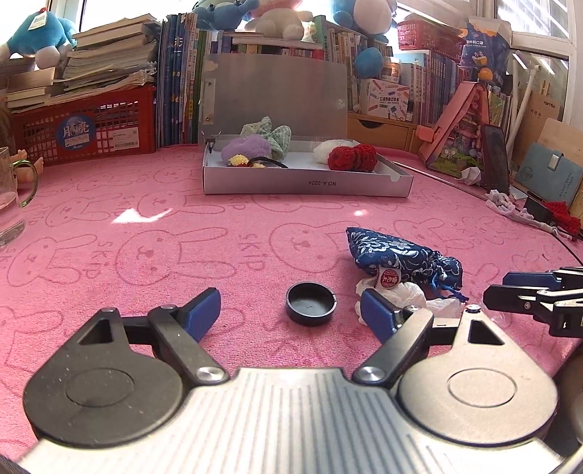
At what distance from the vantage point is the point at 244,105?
19.96 inches

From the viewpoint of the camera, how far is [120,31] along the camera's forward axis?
336 mm

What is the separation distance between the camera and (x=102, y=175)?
36.3 cm

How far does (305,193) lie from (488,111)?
49.7 cm

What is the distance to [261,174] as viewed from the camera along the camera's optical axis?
0.322 metres

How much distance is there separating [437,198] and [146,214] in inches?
16.99

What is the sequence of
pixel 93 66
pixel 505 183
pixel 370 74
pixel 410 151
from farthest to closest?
1. pixel 410 151
2. pixel 370 74
3. pixel 505 183
4. pixel 93 66

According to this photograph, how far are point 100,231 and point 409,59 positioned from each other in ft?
2.677

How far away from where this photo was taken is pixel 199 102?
483 mm

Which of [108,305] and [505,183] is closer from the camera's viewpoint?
[108,305]

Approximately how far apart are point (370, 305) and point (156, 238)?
0.198 meters

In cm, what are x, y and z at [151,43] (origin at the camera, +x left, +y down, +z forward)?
(27.1, -36.1, 38.5)

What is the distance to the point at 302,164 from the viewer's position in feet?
1.538

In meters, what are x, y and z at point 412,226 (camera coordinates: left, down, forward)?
(-0.146, -0.003, 0.307)

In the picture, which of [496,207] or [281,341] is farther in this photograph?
[496,207]

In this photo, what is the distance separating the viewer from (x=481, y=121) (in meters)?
0.484

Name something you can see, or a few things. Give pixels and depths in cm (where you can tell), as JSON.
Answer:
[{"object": "glass mug", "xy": [11, 204]}, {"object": "small black round cap", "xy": [310, 303], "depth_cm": 17.6}, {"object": "open grey cardboard box", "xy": [306, 182], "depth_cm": 34.0}]

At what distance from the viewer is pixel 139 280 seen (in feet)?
0.594
